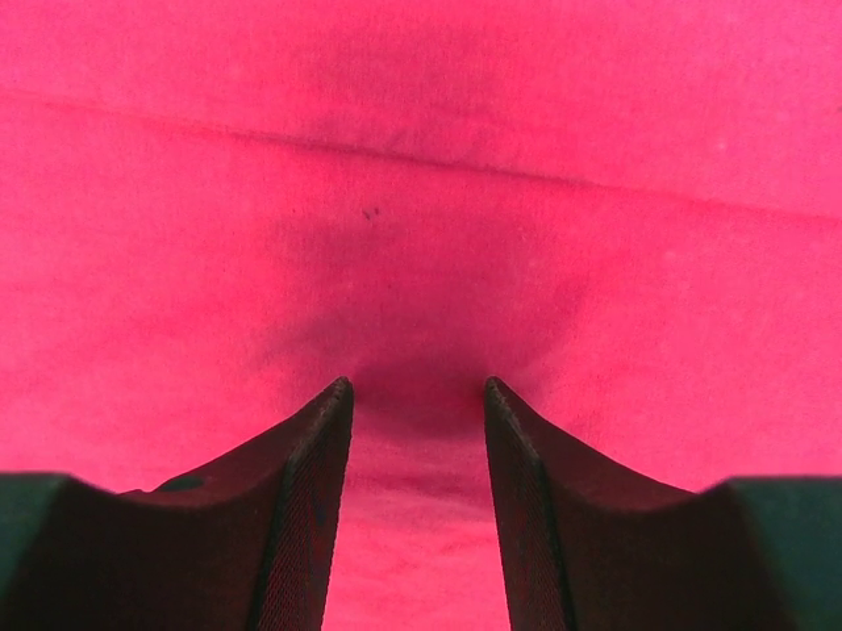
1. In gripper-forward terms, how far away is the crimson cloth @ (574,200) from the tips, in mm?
28
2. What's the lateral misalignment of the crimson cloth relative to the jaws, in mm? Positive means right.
+41
